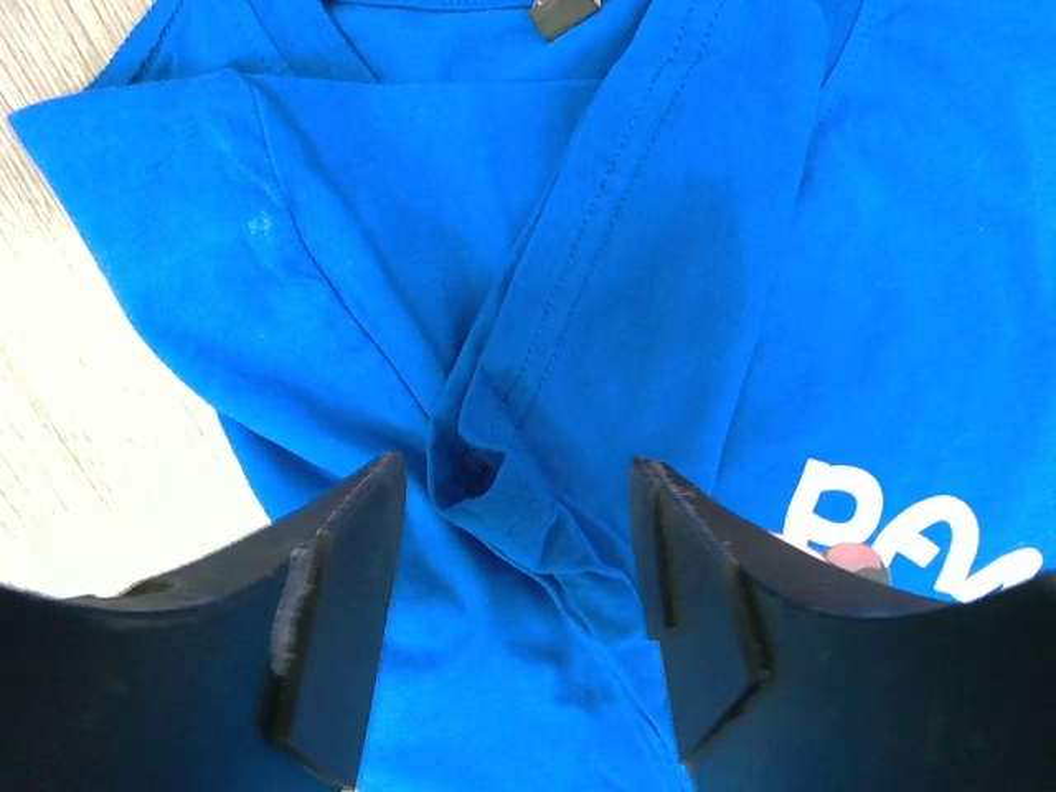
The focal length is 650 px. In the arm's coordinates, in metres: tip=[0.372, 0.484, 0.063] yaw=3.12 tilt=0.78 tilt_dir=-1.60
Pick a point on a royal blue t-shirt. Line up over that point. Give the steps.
Royal blue t-shirt: pixel (731, 240)
Where the gripper would land: (519, 462)
Offset right in the image ~ 0.056 m
Offset up in the image ~ 0.057 m
Image right, in the arm's axes = (cos(yaw), sin(yaw)) = (cos(3.12), sin(3.12)) = (-1.000, 0.022)
Image up, in the arm's axes = (-sin(yaw), cos(yaw)) = (-0.022, -1.000)
Move = offset right * image right + offset up * image up = 0.056 * (-1.000, 0.022) + 0.057 * (-0.022, -1.000) = (-0.057, -0.056) m
New position = tip + move = (0.372, 0.484) + (-0.057, -0.056) = (0.315, 0.428) m
Distance to move = sqrt((-0.057)**2 + (-0.056)**2) = 0.080 m
Already lined up (within 0.02 m)? 0.080 >= 0.02, so no
